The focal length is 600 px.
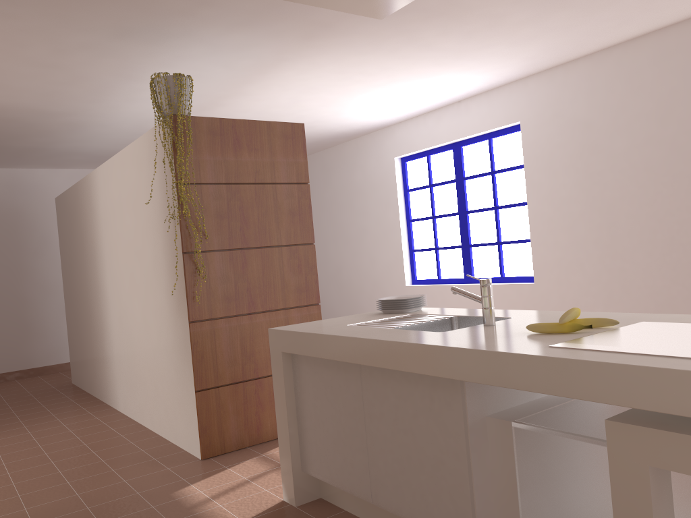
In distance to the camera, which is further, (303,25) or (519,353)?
(303,25)

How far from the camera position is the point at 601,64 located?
15.1 feet

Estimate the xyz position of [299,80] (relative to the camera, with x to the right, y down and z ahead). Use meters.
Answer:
(-0.36, -1.39, 4.67)

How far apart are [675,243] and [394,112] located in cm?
290

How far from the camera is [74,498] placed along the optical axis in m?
3.02

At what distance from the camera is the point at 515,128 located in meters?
5.42

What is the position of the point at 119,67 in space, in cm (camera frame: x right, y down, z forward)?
(-152, -129, 402)

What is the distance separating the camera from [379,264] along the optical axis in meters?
7.02

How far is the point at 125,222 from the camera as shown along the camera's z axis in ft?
14.3

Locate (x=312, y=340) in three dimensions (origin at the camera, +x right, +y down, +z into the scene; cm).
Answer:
(-14, 34, 245)

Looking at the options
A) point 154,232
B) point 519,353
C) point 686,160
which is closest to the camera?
point 519,353

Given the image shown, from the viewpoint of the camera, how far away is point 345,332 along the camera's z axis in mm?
2378

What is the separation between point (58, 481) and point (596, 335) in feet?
9.77

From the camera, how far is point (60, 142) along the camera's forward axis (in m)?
6.03

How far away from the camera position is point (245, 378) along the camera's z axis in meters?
3.63

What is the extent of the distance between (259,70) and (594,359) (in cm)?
353

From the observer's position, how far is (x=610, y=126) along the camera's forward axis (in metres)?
4.59

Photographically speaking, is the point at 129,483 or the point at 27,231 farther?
the point at 27,231

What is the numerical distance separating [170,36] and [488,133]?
10.5 feet

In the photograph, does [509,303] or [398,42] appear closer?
[398,42]

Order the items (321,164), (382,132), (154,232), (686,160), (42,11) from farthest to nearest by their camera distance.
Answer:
(321,164)
(382,132)
(686,160)
(154,232)
(42,11)

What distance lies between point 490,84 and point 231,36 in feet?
8.46

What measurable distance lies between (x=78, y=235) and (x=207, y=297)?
109 inches
